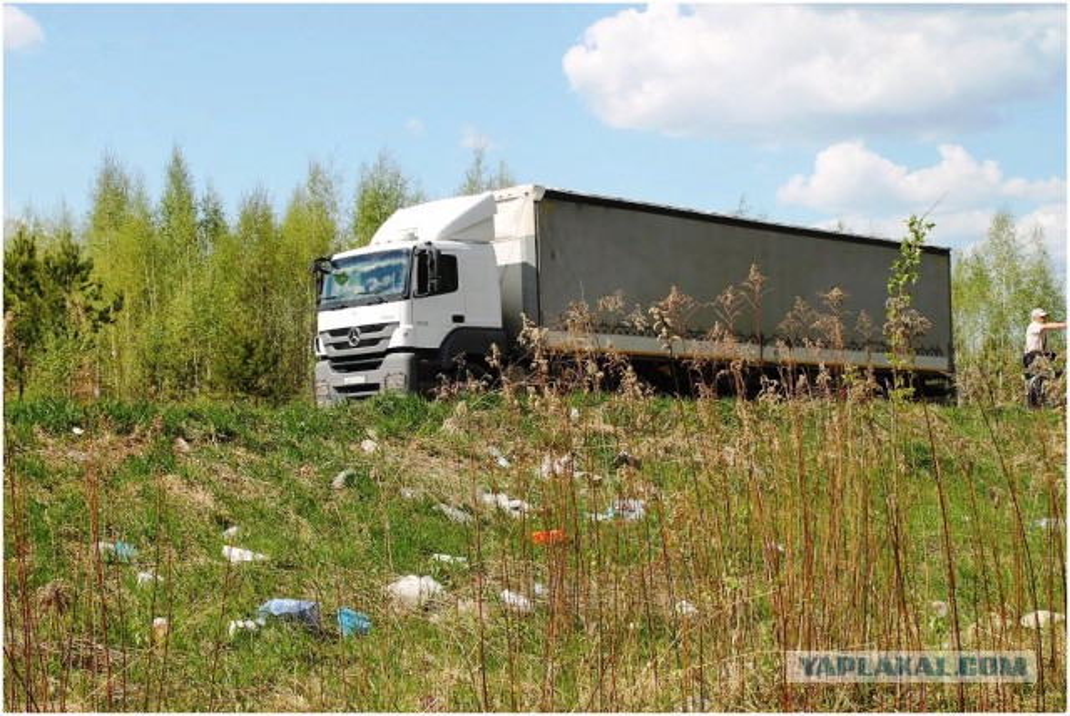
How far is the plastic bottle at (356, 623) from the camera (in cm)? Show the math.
Edges: (337, 622), (371, 622)
Physical size ≈ 14.6 cm
Apparent size = 371 − 337 = 34 px
Focal length ≈ 1250 px
Distance from the camera = focal length × physical size / apparent size = 1250 × 14.6 / 34 = 536.8 cm
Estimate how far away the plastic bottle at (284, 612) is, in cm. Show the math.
Edges: (258, 608), (319, 615)
Physical size ≈ 28.6 cm
Apparent size = √((319 − 258)² + (615 − 608)²) = 61 px
Distance from the camera = focal length × physical size / apparent size = 1250 × 28.6 / 61 = 586.1 cm
